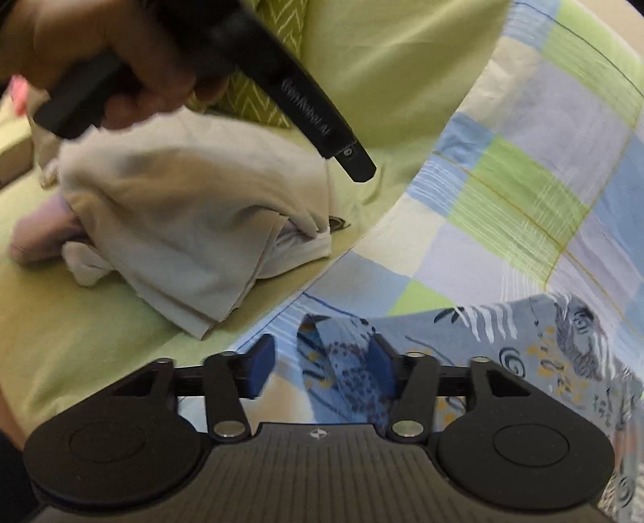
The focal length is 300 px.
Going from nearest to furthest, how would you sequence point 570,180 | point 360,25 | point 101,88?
point 101,88 < point 570,180 < point 360,25

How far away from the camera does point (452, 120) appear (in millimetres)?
336

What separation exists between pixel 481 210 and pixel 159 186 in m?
0.365

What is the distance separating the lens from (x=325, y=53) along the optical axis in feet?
1.380

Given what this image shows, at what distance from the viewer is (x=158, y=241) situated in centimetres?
17.3

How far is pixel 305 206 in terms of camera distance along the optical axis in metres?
0.265

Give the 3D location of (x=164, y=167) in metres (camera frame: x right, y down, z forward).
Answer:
(-0.120, -0.083, 0.197)

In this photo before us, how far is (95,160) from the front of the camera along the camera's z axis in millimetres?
188

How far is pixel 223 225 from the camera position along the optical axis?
18.3 centimetres

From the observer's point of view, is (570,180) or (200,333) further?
(570,180)

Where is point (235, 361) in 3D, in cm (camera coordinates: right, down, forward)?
(-2.8, 2.8, 9.3)

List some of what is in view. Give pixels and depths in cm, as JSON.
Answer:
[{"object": "green sofa seat", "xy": [81, 342], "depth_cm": 15.8}]

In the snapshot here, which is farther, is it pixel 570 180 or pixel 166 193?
pixel 570 180

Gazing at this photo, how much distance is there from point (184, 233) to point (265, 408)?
0.117 m

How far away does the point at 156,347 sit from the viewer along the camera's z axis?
180 millimetres

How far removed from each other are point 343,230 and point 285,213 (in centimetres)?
11.6

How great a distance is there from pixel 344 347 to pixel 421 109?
1.377 ft

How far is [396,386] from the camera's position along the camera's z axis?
8.9 centimetres
